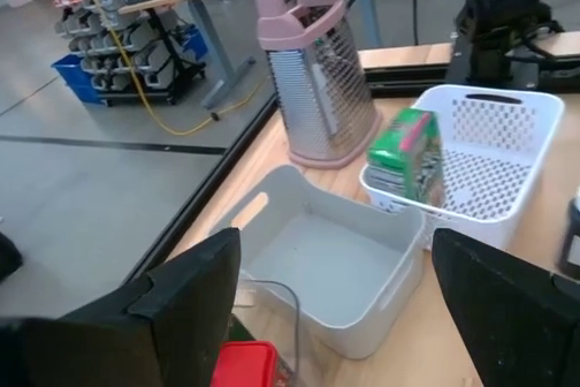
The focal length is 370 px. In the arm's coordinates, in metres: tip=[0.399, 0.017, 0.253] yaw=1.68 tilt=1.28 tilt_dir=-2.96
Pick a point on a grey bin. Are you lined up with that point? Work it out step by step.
Grey bin: pixel (326, 259)
Spot straight below the gripper: below the picture
Error right in the picture ≈ -0.048 m
Error up in the picture ≈ 0.210 m
Picture right, in the arm's axes = (cos(yaw), sin(yaw)) = (cos(1.68), sin(1.68)) = (-0.109, 0.994)
Picture up, in the arm's axes = (-sin(yaw), cos(yaw)) = (-0.994, -0.109)
Move = error right × picture right + error up × picture up = -0.048 × (-0.109, 0.994) + 0.210 × (-0.994, -0.109) = (-0.204, -0.071) m
Goal = tip + move = (0.399, 0.017) + (-0.204, -0.071) = (0.195, -0.054) m
Length of the move = √((-0.204)² + (-0.071)²) = 0.216 m
Lined up (within 0.02 m)? 0.216 ≥ 0.02, so no
